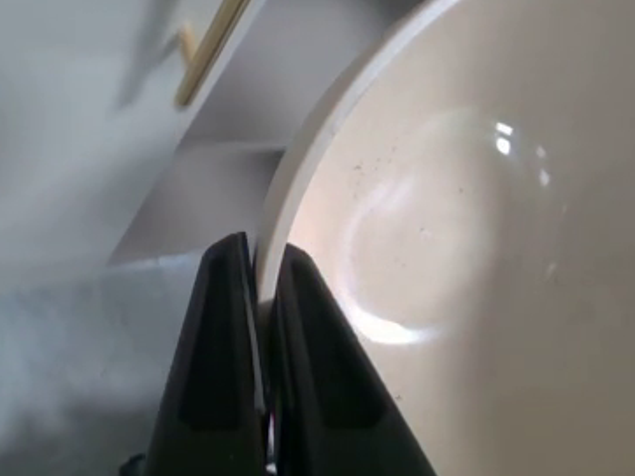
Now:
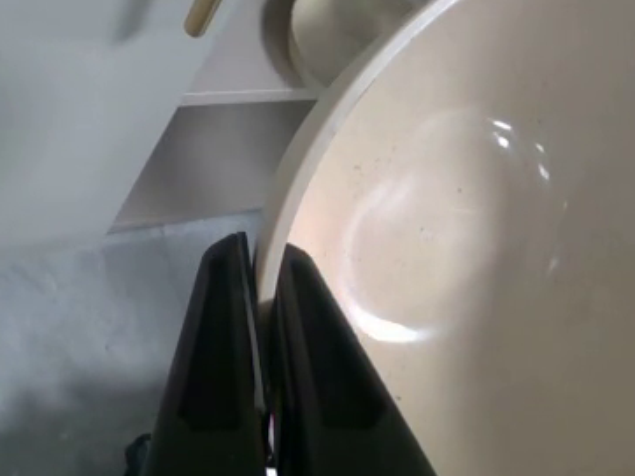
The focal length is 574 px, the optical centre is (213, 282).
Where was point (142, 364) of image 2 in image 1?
[137, 389]
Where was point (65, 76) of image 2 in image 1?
[70, 133]
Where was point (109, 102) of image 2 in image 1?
[108, 153]
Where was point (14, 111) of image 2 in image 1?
[24, 162]
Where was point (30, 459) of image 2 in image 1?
out of view
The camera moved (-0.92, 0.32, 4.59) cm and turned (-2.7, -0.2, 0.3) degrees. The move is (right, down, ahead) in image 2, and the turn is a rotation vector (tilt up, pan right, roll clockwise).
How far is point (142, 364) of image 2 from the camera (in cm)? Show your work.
In image 1: (137, 389)
Lens distortion: small
Corrected for the turn = (137, 389) rotated by (2.7, 0.2, -0.3) degrees = (140, 362)
Shift in x = 140 - 142 = -2 px, too small to triangulate
Depth by eye ~ 80.4 cm
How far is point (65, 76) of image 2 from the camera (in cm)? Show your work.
In image 1: (70, 133)
Lens distortion: small
Corrected for the turn = (70, 133) rotated by (2.7, 0.2, -0.3) degrees = (69, 105)
Shift in y = 105 - 76 = 29 px
Pixels from centre = 105 - 282 = -177 px
Depth = (focal length * move down - pixels from centre * move ahead) / shift = (574 * 0.32 - (-177) * 4.59) / 29 = (183.68 - (-812.43)) / 29 = 996.11 / 29 = 34.3 cm
